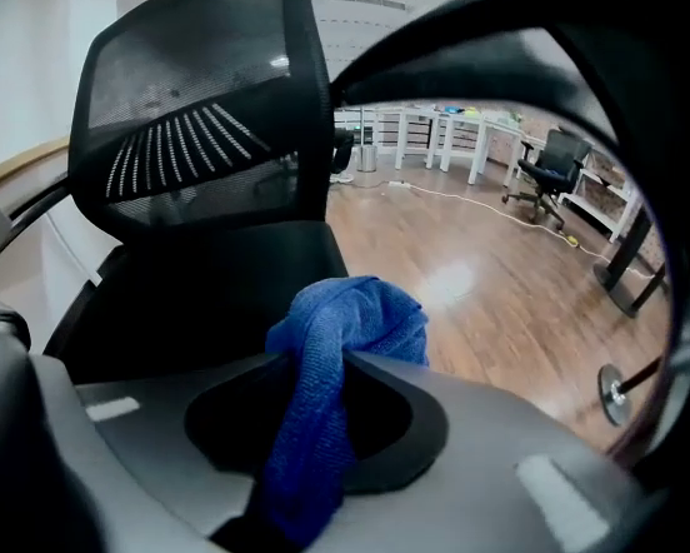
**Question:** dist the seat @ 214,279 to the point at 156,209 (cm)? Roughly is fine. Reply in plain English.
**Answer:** The straight-line distance between the seat @ 214,279 and the point at 156,209 is 19cm.

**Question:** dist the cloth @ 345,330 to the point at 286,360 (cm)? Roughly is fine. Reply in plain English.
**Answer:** The straight-line distance between the cloth @ 345,330 and the point at 286,360 is 4cm.

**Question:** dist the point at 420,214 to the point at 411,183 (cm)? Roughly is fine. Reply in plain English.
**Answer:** The straight-line distance between the point at 420,214 and the point at 411,183 is 70cm.

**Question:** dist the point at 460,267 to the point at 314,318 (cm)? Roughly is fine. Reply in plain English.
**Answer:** The straight-line distance between the point at 460,267 and the point at 314,318 is 104cm.

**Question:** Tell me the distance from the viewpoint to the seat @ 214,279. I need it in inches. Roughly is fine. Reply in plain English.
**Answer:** In this image, the depth of the seat @ 214,279 is roughly 9in.

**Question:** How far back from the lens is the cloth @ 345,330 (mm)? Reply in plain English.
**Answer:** Measured from the camera, the cloth @ 345,330 is 105mm away.

